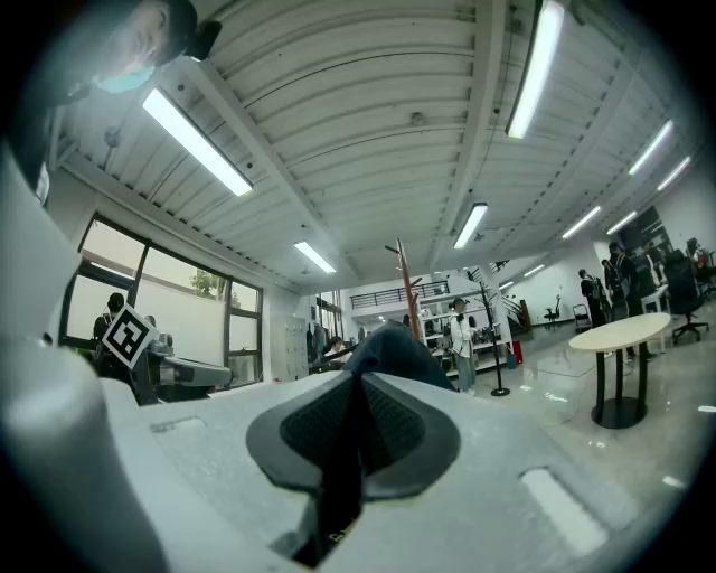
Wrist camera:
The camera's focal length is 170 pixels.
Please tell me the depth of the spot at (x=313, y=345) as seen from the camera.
Its depth is about 4663 mm.
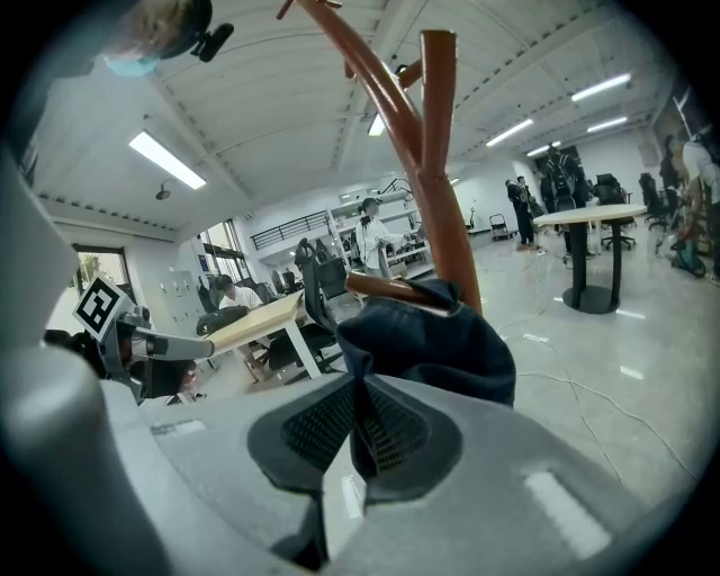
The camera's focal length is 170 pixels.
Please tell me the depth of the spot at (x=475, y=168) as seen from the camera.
Its depth is about 3718 mm.
